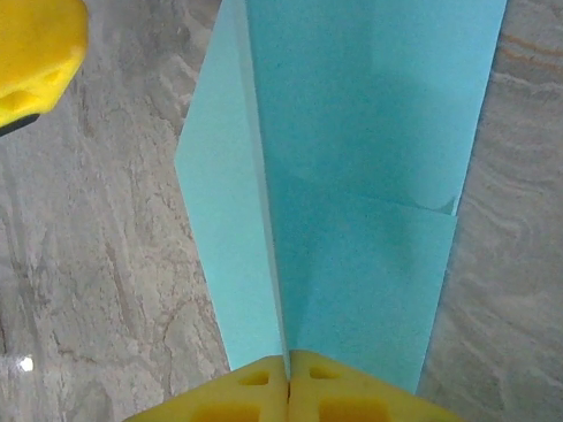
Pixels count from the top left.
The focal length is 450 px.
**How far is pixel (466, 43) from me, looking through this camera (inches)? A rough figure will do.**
Its depth is about 4 in.

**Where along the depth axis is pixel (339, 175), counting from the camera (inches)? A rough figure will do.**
Pixel (339, 175) sits about 4 in away.

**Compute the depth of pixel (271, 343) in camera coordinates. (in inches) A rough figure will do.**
Approximately 5 in.

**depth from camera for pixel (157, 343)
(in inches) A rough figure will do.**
That's 6 in.

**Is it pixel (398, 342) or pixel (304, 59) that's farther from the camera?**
I'd go with pixel (304, 59).

